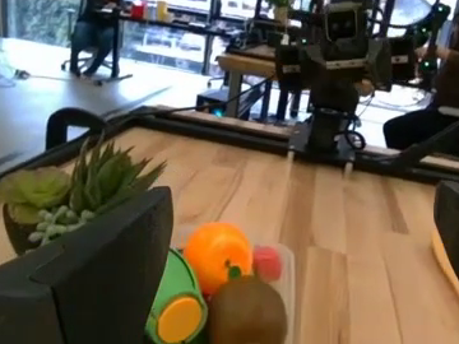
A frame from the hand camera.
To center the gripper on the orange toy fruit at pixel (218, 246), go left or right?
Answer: Left
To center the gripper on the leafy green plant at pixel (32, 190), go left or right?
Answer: Left
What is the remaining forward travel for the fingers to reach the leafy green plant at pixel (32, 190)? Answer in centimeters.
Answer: 21.9 centimeters
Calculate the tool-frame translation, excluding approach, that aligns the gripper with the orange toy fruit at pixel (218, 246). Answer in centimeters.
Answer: Left 4.4 centimeters, down 12.5 centimeters
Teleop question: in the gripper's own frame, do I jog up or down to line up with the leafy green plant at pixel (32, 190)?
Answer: Down
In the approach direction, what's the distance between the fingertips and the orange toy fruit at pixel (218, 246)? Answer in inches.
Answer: 6.1 inches
